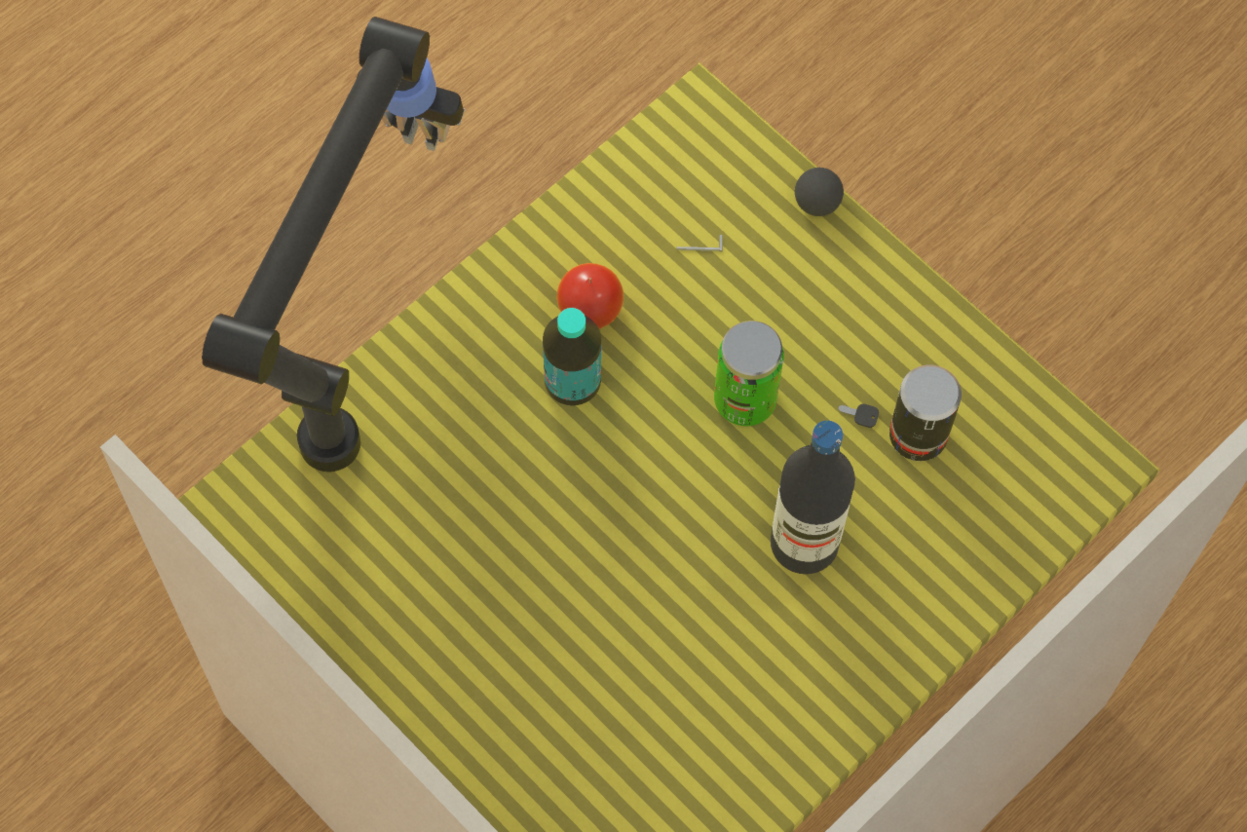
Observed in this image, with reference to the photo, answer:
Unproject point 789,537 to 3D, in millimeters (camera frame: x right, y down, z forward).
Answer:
(177, 129, 2680)

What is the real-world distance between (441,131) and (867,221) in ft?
1.76

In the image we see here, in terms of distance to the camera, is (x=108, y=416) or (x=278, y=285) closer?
(x=278, y=285)

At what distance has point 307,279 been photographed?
370.3 centimetres

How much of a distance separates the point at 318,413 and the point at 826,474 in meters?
0.55

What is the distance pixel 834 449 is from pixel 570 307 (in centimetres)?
45.0

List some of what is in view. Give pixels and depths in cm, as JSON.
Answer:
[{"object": "can", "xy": [925, 412], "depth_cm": 270.6}, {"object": "ball", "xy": [818, 191], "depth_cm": 289.1}]

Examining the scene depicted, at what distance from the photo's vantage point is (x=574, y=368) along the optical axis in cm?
274.8

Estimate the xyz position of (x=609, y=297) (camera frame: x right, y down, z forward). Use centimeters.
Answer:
(-1.6, -13.3, 282.5)

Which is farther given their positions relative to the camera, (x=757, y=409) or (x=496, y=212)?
(x=496, y=212)

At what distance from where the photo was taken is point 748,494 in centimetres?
279.8

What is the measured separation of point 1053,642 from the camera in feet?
7.94

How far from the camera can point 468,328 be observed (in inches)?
113.21

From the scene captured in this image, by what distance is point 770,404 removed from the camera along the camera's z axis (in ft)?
9.17

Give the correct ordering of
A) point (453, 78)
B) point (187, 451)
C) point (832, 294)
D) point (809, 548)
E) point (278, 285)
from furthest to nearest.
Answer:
point (453, 78), point (187, 451), point (832, 294), point (809, 548), point (278, 285)

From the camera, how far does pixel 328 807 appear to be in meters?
3.22

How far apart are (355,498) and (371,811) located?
380 millimetres

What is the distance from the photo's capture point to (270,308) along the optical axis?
92.60 inches
